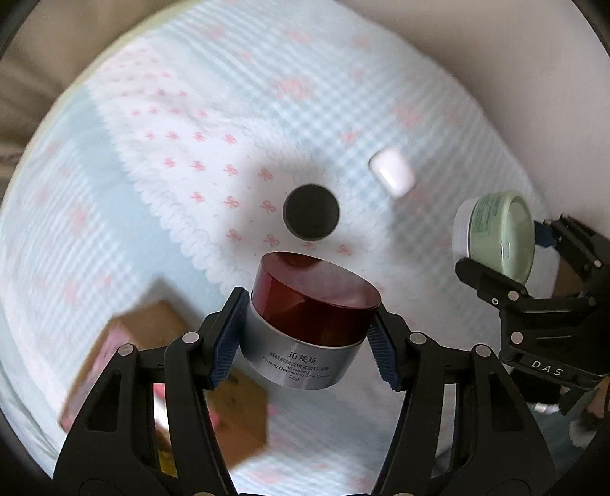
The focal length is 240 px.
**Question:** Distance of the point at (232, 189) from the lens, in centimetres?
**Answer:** 21.7

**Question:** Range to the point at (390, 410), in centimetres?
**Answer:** 21.6

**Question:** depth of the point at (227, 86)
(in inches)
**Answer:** 8.6

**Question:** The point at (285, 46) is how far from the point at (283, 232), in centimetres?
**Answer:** 24.3

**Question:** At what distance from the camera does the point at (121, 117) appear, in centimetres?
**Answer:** 20.7

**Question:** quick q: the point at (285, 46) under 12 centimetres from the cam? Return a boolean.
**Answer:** False

